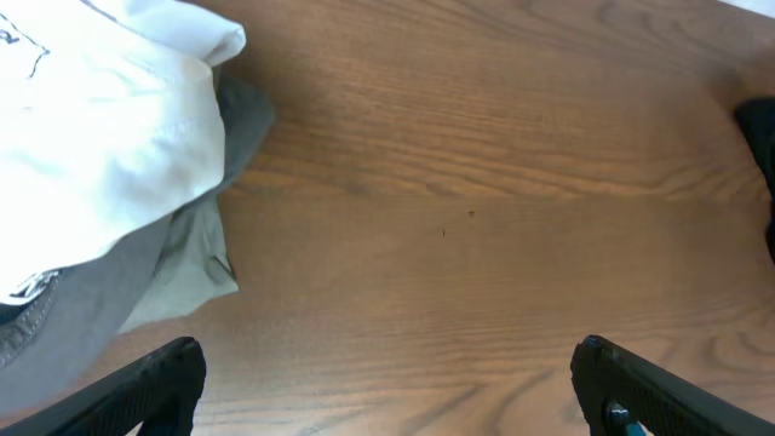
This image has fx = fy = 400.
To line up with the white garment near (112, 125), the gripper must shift left.
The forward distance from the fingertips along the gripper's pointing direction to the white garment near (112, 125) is 4.2 inches.
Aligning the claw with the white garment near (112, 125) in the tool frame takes 5.0 inches to the left and 1.3 inches up.
